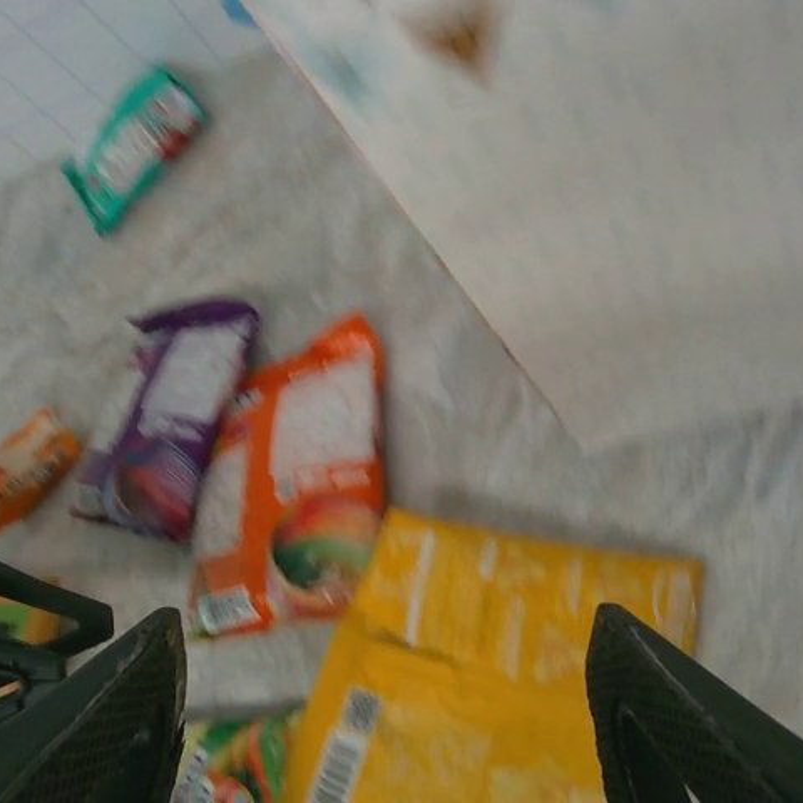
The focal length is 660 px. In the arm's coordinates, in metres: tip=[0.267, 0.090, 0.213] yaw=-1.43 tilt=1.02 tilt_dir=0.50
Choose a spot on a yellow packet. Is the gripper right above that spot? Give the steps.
Yellow packet: pixel (447, 698)
Spot straight below the gripper: (647, 696)
Error right in the image: about -0.067 m
Error up in the image: about -0.001 m
Image right, in the arm's axes = (cos(yaw), sin(yaw)) = (cos(-1.43), sin(-1.43)) = (0.140, -0.990)
Image up, in the arm's axes = (-sin(yaw), cos(yaw)) = (0.990, 0.140)
Move = error right * image right + error up * image up = -0.067 * (0.140, -0.990) + (-0.001) * (0.990, 0.140) = (-0.010, 0.066) m
New position = tip + move = (0.267, 0.090) + (-0.010, 0.066) = (0.257, 0.156) m
Distance to move = sqrt((-0.010)^2 + 0.066^2) = 0.067 m
Lined up (within 0.02 m)? 0.067 >= 0.02, so no
